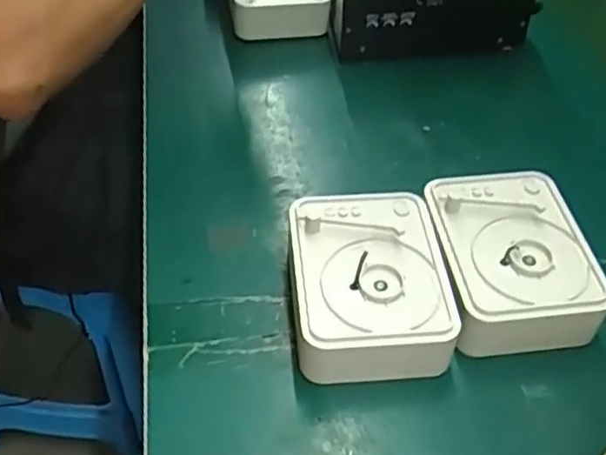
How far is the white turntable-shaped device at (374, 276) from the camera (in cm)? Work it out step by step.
Edge pixels: (374, 194), (374, 381)
Actual size ≈ 12.6 cm
Size in pixels = 381 - 194 = 187 px
Focal length ≈ 680 px
Depth = focal length × actual size / size in pixels = 680 × 12.6 / 187 = 45.8 cm
